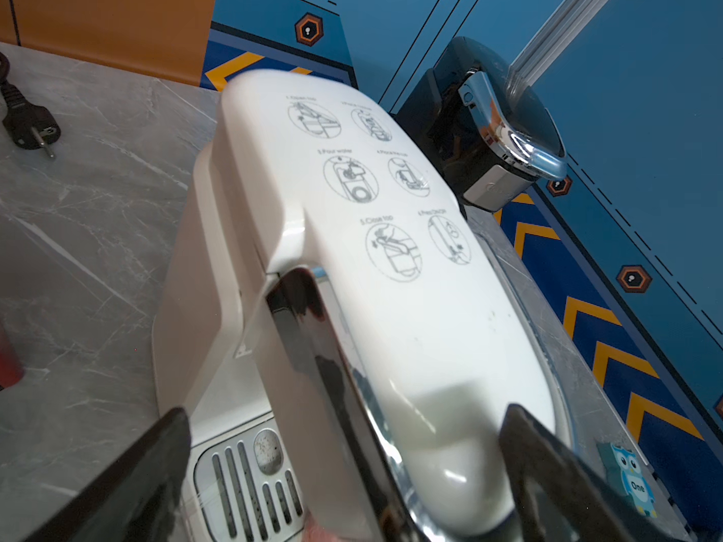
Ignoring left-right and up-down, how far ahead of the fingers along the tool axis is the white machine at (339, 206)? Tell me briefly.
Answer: 0.053 metres.
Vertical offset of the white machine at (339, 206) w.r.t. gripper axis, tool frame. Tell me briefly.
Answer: Jog 0.039 metres up.
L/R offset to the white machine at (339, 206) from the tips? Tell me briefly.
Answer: Just about 0.003 metres to the left.
